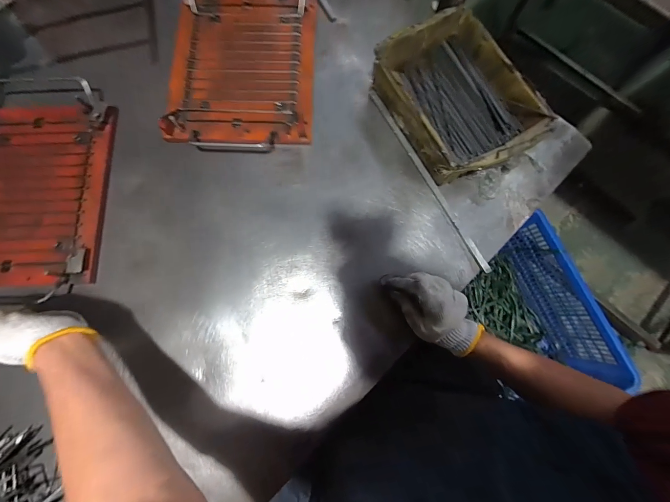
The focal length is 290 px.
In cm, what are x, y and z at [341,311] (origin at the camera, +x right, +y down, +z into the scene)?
(1.1, 9.3, 44.5)

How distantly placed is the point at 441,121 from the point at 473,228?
18.1 cm

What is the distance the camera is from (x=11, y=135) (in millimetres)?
470

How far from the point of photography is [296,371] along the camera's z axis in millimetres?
429

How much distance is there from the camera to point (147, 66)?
1.679ft

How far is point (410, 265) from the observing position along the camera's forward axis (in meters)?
0.457

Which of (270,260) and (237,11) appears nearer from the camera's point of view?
(270,260)

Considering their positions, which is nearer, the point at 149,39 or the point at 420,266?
the point at 420,266

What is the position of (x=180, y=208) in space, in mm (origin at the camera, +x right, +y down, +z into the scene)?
(-246, -68, 462)

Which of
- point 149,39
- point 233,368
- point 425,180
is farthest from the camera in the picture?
point 149,39

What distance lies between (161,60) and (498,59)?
56.5 cm

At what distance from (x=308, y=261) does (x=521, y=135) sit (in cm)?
36.3

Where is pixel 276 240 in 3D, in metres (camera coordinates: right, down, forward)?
(-0.092, -0.017, 0.459)

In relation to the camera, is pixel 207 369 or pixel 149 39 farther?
pixel 149 39

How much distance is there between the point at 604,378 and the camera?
896 millimetres

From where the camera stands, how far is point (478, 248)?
45.8 cm

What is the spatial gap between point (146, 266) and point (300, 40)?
0.461m

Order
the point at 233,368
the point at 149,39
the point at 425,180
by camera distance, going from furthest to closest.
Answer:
the point at 149,39 > the point at 425,180 > the point at 233,368

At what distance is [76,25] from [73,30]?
0.044 ft

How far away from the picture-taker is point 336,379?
42.9 cm

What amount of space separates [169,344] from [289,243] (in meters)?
0.230

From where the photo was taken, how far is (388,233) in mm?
470

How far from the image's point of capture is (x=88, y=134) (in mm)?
480
